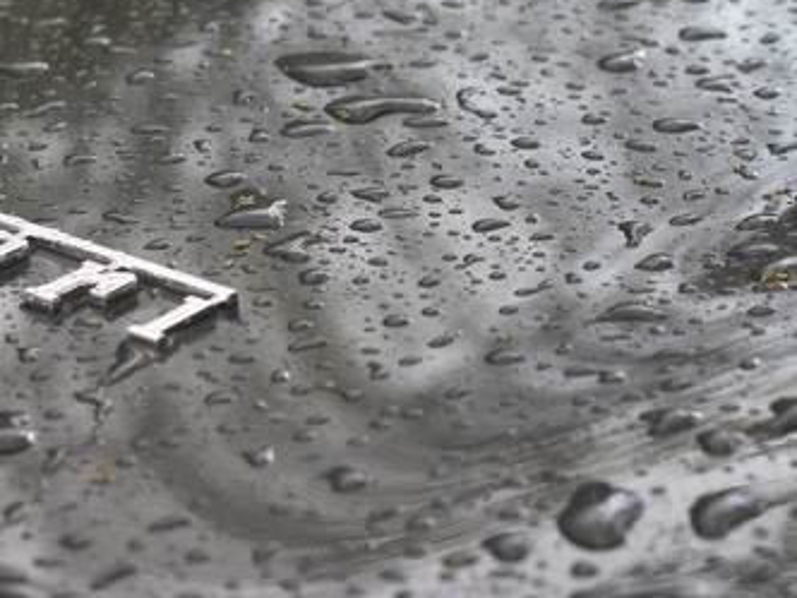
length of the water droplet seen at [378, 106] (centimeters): 2.2
